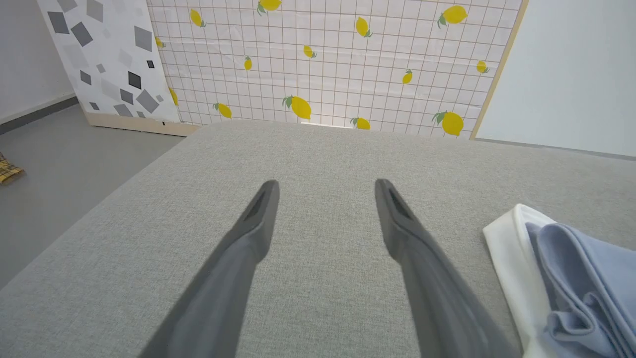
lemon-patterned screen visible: Yes.
